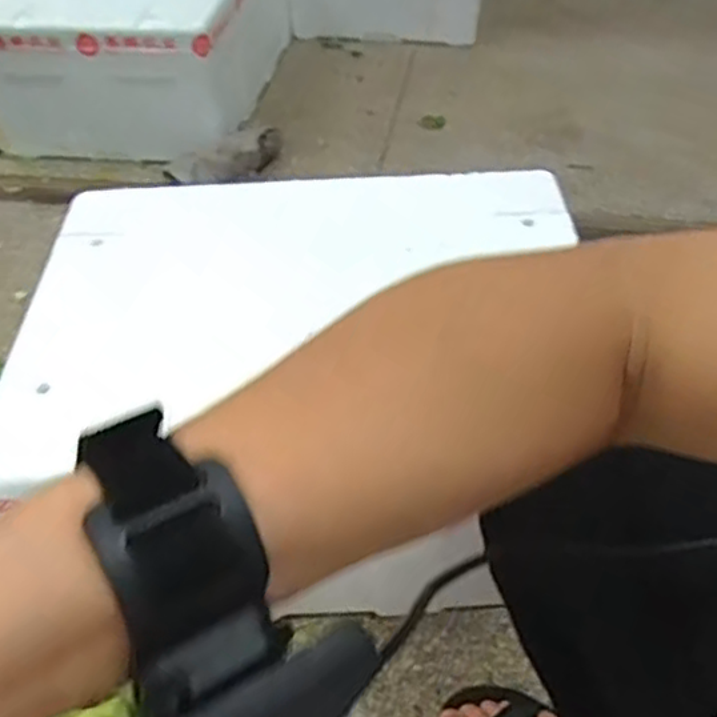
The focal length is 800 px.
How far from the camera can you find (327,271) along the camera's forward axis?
38.70 inches

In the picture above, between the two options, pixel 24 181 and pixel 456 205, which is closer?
pixel 456 205

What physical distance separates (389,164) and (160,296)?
2.339 ft

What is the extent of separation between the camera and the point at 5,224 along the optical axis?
1405 mm

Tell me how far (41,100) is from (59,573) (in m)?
1.48

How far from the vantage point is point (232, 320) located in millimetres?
987

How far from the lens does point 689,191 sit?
1.32m

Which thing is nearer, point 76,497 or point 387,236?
point 76,497

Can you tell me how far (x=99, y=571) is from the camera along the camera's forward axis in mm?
180

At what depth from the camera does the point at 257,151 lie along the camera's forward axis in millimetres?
1424

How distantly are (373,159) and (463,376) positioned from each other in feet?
4.46

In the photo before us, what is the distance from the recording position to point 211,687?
193 millimetres

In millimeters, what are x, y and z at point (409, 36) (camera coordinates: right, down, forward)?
(118, -740, 1823)

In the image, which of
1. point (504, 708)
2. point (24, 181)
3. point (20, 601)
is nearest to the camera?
point (20, 601)

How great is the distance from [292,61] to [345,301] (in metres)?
0.94

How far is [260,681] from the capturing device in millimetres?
198

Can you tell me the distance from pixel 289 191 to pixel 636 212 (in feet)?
2.19

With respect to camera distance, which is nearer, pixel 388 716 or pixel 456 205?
pixel 388 716

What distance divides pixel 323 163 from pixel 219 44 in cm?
28.6

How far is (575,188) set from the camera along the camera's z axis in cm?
140.3

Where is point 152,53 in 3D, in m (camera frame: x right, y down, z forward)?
(-0.351, -0.520, 1.362)

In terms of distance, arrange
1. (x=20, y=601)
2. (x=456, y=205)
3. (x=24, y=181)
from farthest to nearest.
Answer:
1. (x=24, y=181)
2. (x=456, y=205)
3. (x=20, y=601)

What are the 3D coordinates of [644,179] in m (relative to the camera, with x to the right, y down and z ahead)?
(0.485, -0.304, 1.346)
